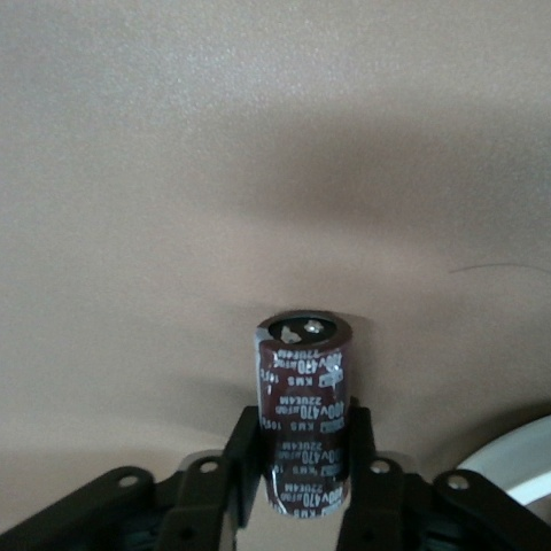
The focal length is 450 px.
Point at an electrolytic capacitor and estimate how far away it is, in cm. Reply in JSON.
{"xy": [302, 410], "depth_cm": 13.2}
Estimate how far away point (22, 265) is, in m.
0.15
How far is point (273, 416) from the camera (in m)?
0.13
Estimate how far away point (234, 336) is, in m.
0.15
